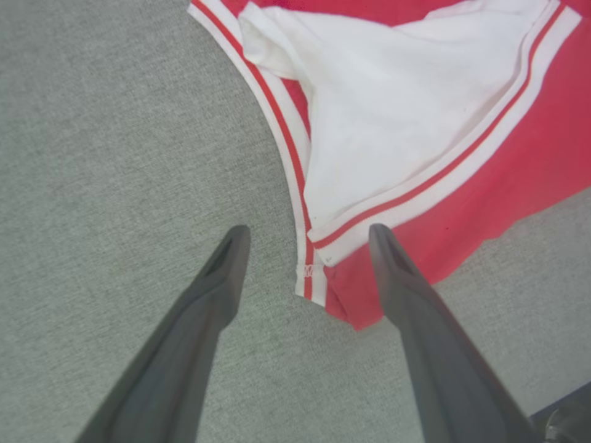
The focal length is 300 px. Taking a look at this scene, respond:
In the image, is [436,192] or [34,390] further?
[34,390]

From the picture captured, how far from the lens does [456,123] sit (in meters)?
0.140

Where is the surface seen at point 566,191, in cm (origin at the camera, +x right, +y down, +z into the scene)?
(14.9, -1.6, 14.8)

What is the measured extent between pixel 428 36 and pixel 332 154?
74mm

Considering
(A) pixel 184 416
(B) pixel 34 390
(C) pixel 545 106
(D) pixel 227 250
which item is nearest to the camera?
(A) pixel 184 416

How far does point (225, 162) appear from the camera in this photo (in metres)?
0.150

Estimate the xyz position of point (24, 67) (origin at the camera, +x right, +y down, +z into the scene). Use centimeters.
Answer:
(-13.8, -7.8, 15.4)

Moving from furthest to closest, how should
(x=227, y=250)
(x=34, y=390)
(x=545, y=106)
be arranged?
(x=34, y=390) > (x=545, y=106) > (x=227, y=250)

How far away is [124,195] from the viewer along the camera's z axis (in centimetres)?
15.3

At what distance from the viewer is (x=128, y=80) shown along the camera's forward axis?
15.1cm

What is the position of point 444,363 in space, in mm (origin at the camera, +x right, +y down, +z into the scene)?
(31, 30, 60)

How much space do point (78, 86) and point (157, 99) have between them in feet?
0.135

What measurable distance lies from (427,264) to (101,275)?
163 millimetres

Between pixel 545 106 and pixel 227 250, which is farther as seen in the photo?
pixel 545 106

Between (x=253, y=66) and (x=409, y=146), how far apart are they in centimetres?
8.6

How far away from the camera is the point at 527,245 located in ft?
0.508

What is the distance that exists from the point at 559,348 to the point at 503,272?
0.067 metres

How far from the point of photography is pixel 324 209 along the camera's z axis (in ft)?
0.481

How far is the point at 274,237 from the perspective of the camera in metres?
0.152

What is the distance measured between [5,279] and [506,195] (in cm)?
26.1

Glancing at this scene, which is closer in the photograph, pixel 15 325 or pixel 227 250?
pixel 227 250

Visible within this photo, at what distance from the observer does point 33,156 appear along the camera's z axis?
0.154 m

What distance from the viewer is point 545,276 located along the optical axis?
0.519 feet
